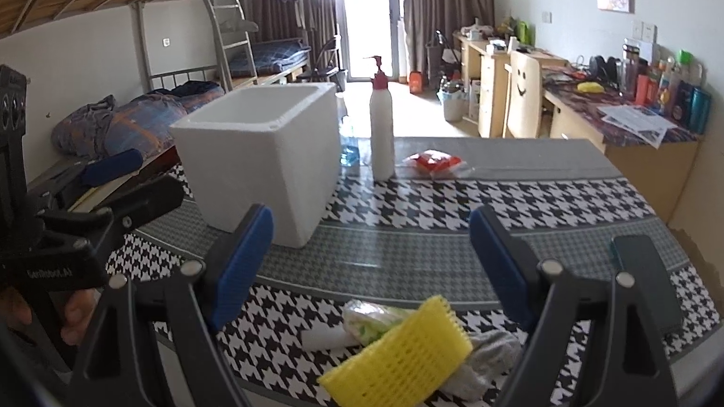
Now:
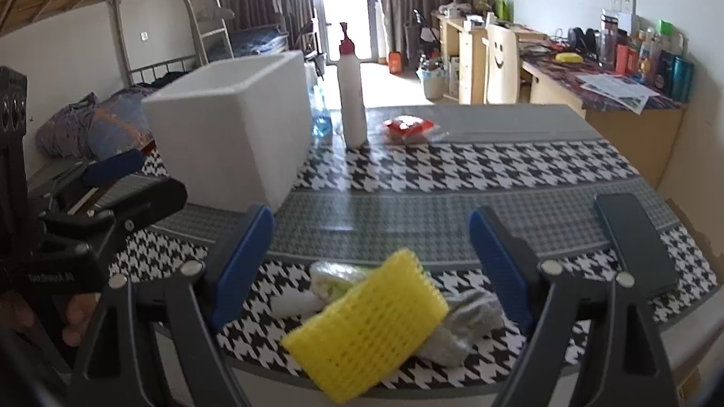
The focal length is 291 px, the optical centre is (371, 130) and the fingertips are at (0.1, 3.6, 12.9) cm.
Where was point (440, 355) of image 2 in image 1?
[462, 390]
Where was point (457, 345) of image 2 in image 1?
[478, 381]
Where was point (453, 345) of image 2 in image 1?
[474, 381]
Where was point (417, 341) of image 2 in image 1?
[443, 377]
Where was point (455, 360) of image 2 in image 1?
[475, 394]
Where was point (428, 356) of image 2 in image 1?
[450, 390]
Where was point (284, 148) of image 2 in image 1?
[314, 181]
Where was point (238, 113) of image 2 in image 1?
[273, 150]
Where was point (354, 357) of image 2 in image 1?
[386, 393]
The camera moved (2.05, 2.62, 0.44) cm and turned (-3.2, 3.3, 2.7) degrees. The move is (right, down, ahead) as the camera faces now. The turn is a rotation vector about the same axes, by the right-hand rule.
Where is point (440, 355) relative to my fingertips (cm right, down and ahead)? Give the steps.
Same point in image 1: (462, 390)
Lens distortion: too large to triangulate
Estimated depth ≈ 15.3 cm
Right of the camera ≈ 4.9 cm
Down from the camera ≈ 15.7 cm
From the fingertips = (right, down, depth) − fingertips = (4.9, 15.7, 15.3) − (0.1, 3.6, 12.9) = (4.8, 12.1, 2.4) cm
If I closed now, would that point be between the fingertips? no
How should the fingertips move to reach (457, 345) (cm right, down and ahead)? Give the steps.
Same point in image 1: (478, 381)
Lens distortion: too large to triangulate
Estimated depth ≈ 16.0 cm
Right of the camera ≈ 6.3 cm
Down from the camera ≈ 15.5 cm
From the fingertips = (right, down, depth) − fingertips = (6.3, 15.5, 16.0) − (0.1, 3.6, 12.9) = (6.2, 11.9, 3.1) cm
If I closed now, would that point be between the fingertips? no
